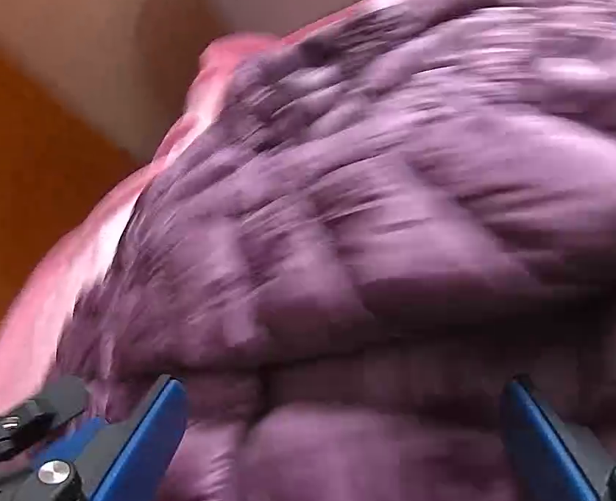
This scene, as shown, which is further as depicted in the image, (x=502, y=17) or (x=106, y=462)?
(x=502, y=17)

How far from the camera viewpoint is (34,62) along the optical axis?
132.4 cm

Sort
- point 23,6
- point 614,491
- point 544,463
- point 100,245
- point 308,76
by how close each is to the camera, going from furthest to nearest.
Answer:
point 23,6, point 100,245, point 308,76, point 544,463, point 614,491

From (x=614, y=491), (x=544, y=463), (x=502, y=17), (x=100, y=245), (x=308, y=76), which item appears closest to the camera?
(x=614, y=491)

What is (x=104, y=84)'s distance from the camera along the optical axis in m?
1.416

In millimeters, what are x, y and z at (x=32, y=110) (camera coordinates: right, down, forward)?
(-977, -494, 1329)

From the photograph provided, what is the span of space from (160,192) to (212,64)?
63.2 cm

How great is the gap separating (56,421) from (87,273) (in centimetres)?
43.1

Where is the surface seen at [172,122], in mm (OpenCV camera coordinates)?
(-487, -455, 1528)

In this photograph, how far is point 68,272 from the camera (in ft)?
2.179

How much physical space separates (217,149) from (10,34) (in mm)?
1513

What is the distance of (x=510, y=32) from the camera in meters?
0.185

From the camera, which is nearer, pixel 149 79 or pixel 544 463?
pixel 544 463

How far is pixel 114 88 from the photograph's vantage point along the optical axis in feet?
4.674

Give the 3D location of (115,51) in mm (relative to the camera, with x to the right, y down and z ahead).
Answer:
(-646, -657, 1311)

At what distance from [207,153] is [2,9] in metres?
1.493

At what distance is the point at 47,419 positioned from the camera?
175 millimetres

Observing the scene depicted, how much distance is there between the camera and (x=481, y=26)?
0.202m

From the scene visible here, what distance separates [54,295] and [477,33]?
0.716 m

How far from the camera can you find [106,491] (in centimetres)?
7.2

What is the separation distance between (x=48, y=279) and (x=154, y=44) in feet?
2.880

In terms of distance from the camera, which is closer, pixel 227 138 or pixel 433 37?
pixel 433 37

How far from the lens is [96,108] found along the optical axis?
149.7 centimetres
